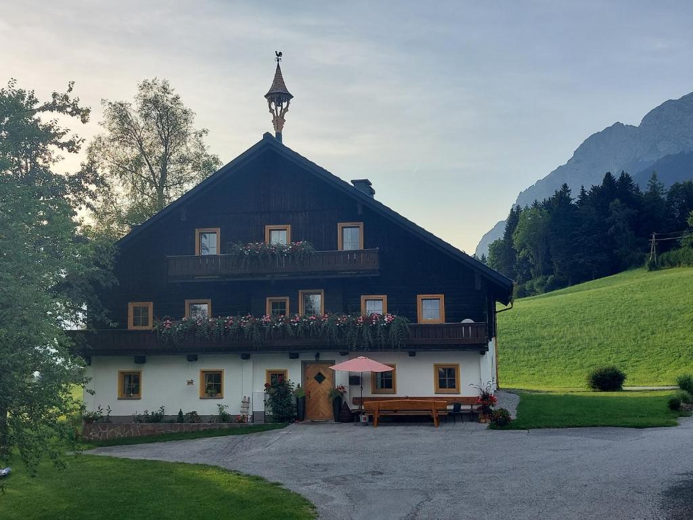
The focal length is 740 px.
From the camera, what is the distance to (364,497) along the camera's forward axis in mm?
15789

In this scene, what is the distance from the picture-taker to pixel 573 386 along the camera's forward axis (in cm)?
4281

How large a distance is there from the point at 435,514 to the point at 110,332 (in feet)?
62.1

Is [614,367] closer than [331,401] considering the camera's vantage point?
No

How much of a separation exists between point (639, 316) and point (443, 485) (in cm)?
4677

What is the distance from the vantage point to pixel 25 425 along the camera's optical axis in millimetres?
14719

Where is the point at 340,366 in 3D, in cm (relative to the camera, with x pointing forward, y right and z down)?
(2658, -21, 385)

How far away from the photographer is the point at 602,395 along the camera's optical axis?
1340 inches

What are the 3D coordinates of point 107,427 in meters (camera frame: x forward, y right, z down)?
(27.88, -9.04, 6.35)

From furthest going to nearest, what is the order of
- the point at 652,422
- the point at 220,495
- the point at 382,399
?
1. the point at 382,399
2. the point at 652,422
3. the point at 220,495

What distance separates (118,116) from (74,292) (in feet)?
53.4

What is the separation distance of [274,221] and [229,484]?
601 inches

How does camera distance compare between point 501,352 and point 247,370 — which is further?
point 501,352

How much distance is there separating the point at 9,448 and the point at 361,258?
1609 cm

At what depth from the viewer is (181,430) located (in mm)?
27234

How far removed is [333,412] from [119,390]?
882cm

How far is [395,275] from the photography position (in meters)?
29.6

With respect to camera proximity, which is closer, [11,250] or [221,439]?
[11,250]

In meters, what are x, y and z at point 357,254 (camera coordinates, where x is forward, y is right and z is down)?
(28.94, 0.44, -0.23)

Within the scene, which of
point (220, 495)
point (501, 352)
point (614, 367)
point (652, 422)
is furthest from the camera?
point (501, 352)

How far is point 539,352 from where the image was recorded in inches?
2112

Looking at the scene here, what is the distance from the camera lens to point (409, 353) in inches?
1126

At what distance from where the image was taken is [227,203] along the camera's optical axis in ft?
103
